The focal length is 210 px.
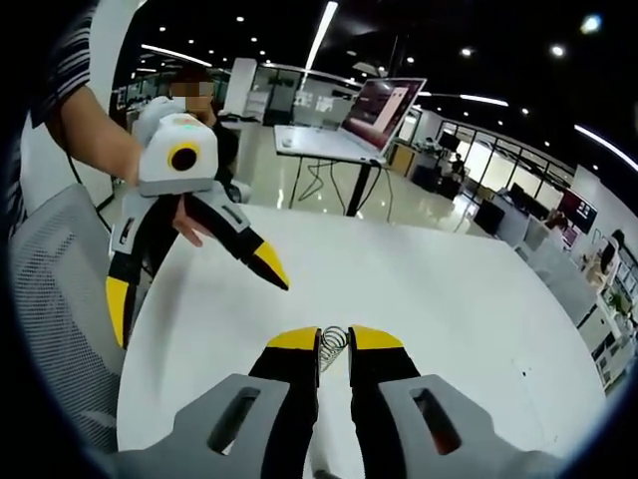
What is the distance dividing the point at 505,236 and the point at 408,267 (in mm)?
4340

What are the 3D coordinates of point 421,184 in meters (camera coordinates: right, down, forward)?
(2.142, -1.206, 4.440)

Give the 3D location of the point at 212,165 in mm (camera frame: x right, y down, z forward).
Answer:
(-103, -64, 161)

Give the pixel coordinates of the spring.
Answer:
[334, 347]

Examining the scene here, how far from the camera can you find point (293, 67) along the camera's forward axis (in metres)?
4.009

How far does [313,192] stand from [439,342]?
2.526m

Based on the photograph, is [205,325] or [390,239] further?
[390,239]

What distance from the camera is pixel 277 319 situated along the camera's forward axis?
0.795 feet

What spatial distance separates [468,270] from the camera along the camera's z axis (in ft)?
1.489

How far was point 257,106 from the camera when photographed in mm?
4368

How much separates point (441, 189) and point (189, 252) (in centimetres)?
508.0

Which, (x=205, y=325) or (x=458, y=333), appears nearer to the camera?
(x=205, y=325)

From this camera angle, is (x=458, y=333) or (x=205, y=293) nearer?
(x=205, y=293)

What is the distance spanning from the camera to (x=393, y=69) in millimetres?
523

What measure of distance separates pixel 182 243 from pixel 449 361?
1.503ft

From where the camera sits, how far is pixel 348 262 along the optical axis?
0.374 m

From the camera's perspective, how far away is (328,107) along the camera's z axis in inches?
182.23

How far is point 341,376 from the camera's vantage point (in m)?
0.195
